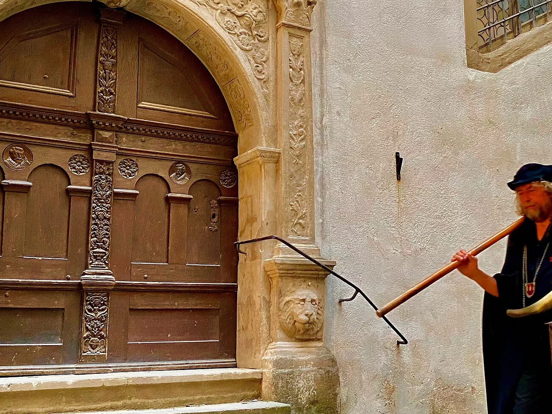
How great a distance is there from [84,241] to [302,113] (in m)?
1.50

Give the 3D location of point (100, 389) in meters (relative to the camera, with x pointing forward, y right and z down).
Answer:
(3.89, -0.87, 0.92)

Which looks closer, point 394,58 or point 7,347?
point 7,347

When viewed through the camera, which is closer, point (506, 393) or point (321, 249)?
point (506, 393)

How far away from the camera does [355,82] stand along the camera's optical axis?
4.88m

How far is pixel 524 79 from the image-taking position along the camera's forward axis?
5.58 m

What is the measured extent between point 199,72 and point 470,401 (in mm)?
2839

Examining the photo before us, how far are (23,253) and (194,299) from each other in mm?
1014

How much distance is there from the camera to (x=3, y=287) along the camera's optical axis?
4167 millimetres

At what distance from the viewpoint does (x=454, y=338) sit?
4.95 metres

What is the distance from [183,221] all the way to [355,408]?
1.56 m

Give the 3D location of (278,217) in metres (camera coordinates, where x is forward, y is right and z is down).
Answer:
(4.50, 0.02, 0.06)

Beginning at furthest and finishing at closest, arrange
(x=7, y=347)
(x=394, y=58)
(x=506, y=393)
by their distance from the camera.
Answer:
(x=394, y=58), (x=7, y=347), (x=506, y=393)

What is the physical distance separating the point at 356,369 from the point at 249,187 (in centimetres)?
131

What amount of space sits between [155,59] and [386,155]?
5.28 ft

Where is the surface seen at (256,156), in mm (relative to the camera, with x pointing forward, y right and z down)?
(4544, -111, -310)

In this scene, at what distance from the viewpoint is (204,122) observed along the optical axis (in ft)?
15.8

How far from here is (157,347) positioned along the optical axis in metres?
4.50

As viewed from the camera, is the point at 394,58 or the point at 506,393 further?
the point at 394,58

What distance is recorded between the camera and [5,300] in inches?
164

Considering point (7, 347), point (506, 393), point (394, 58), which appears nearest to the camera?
point (506, 393)

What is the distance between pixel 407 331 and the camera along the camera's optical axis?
480 cm

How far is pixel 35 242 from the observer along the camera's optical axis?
429 centimetres
